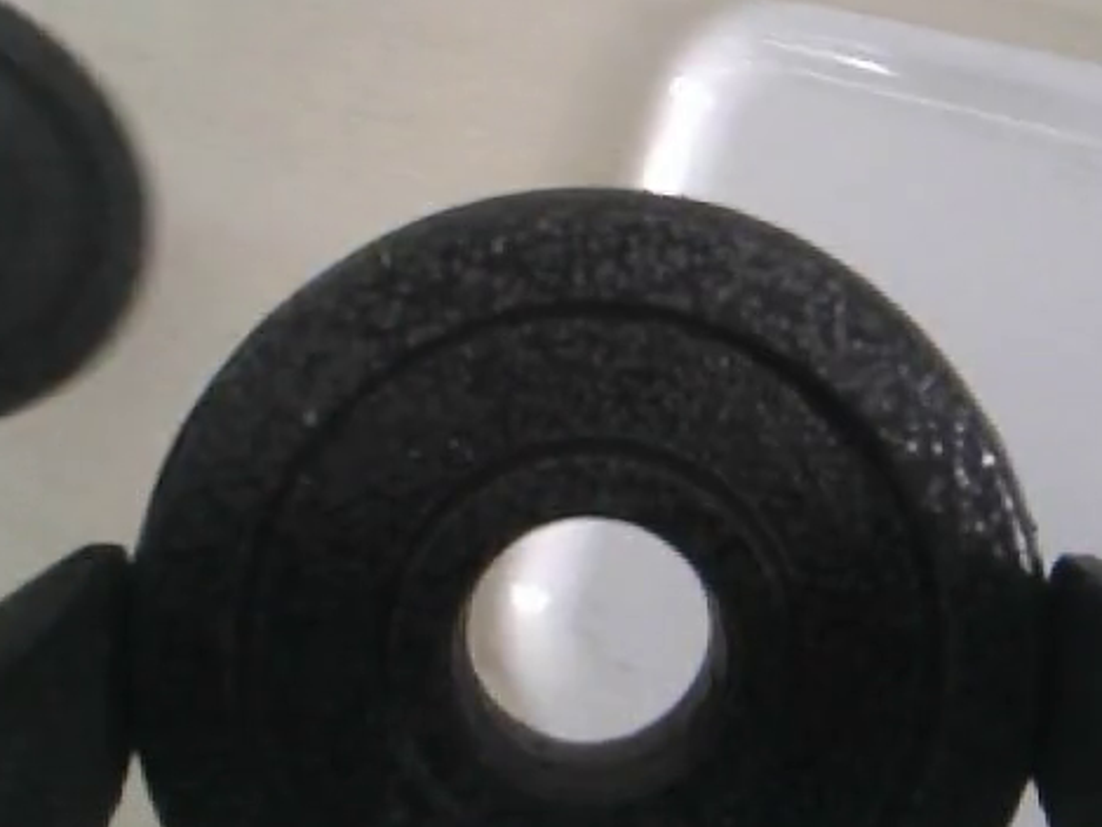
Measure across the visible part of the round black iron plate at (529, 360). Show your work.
True size ≈ 8.5 cm
Edge pixels: (139, 562), (1035, 562)
Size in pixels = 1035 - 139 = 896 px
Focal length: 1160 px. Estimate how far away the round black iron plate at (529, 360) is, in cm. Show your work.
Distance = focal length · true size / size in pixels = 1160 · 8.5 / 896 = 11.0 cm
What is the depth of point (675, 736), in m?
0.116
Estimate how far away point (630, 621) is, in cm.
30.2
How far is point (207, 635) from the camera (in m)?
0.110
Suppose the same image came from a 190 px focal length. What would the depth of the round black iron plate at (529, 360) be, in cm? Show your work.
Distance = focal length · true size / size in pixels = 190 · 8.5 / 896 = 1.8 cm
